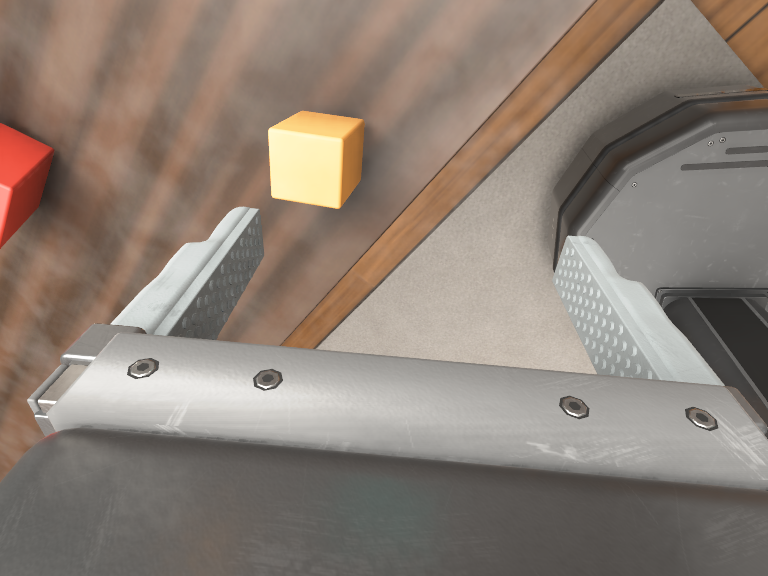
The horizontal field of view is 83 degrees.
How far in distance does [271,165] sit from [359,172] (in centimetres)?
5.8

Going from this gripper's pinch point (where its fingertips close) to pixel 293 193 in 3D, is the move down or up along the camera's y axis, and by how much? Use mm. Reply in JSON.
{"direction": "up", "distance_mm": 35}

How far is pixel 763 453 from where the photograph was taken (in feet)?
0.217

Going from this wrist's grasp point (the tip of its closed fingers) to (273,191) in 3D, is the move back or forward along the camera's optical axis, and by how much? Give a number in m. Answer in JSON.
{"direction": "forward", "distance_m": 0.075}

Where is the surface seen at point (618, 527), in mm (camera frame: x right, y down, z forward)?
(29, 30, 54)

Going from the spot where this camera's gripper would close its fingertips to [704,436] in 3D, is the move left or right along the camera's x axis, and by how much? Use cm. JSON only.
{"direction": "right", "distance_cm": 4.0}

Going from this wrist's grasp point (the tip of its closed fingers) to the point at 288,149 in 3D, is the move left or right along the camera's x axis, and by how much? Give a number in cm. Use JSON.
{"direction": "left", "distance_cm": 5.9}

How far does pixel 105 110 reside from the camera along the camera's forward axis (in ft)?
0.937

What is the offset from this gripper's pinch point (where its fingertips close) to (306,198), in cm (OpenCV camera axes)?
(-5.2, -3.3, 7.4)

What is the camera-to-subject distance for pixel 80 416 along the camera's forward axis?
63mm

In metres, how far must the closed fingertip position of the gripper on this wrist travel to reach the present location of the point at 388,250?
1.013

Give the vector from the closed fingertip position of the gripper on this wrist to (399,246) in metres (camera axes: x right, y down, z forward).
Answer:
(0.031, -0.095, 0.997)

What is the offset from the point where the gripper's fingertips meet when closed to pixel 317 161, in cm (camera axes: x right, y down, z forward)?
(-4.4, -4.9, 6.1)

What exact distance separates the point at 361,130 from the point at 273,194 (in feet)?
0.208

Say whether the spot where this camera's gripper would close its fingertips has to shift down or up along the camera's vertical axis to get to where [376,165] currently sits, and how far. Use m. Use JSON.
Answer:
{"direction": "up", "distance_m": 0.060}

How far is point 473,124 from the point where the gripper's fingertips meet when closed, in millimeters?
122

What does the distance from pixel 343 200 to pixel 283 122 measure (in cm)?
5.1

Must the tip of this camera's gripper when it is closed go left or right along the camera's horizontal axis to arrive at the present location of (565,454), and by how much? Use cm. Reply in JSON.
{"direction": "right", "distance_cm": 1.7}

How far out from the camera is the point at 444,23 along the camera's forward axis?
0.225 meters

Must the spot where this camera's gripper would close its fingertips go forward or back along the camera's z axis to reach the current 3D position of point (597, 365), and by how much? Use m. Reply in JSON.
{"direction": "back", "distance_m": 0.037}
